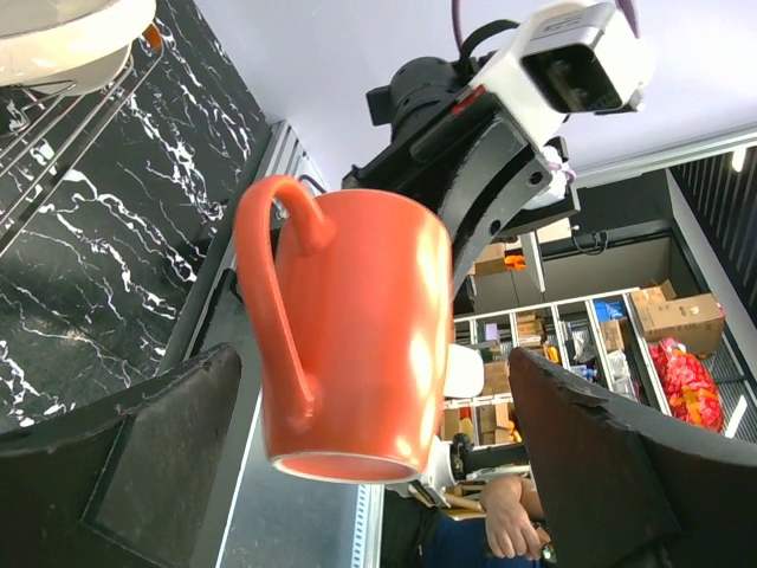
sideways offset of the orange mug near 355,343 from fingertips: 0.7 cm left.
